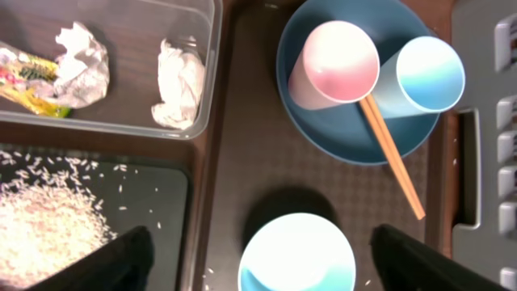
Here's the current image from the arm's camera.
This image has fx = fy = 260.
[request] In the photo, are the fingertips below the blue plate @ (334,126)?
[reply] Yes.
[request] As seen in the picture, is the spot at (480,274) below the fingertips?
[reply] Yes.
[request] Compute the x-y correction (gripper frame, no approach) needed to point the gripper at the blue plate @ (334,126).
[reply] The sideways and vertical offset from the gripper's axis to the blue plate @ (334,126) is 9.2 cm to the right and 4.9 cm down.
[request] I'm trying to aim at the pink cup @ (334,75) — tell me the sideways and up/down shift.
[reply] You'd go 8.3 cm to the right and 1.4 cm up.
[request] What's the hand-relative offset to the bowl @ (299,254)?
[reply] 4.5 cm to the right, 17.3 cm down and 14.6 cm forward in the gripper frame.
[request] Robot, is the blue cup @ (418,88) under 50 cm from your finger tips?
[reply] Yes.
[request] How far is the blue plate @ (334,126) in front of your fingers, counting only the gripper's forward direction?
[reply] I'd say 23.2 cm.
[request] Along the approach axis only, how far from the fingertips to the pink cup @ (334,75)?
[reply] 22.7 cm from the fingertips.
